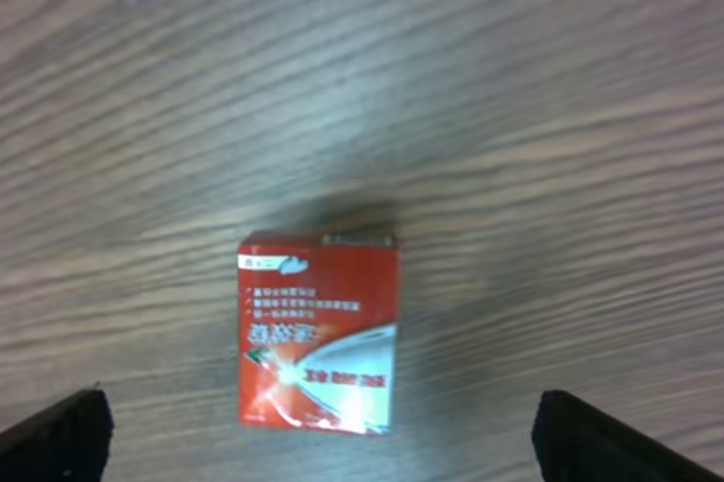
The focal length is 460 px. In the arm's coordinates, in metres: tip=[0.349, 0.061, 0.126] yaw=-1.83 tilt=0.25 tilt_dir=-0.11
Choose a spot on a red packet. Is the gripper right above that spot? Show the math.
Red packet: pixel (317, 280)
Going straight down, the gripper lands at: (325, 298)
Error right in the image: about -0.003 m
Error up in the image: about 0.007 m
Image right, in the arm's axes = (cos(yaw), sin(yaw)) = (cos(-1.83), sin(-1.83)) = (-0.256, -0.967)
Image up, in the arm's axes = (-sin(yaw), cos(yaw)) = (0.967, -0.256)
Move = error right * image right + error up * image up = -0.003 * (-0.256, -0.967) + 0.007 * (0.967, -0.256) = (0.008, 0.001) m
New position = tip + move = (0.349, 0.061) + (0.008, 0.001) = (0.357, 0.062) m
Distance to move = sqrt(0.008^2 + 0.001^2) = 0.008 m
Lined up (within 0.02 m)? 0.008 < 0.02, so yes
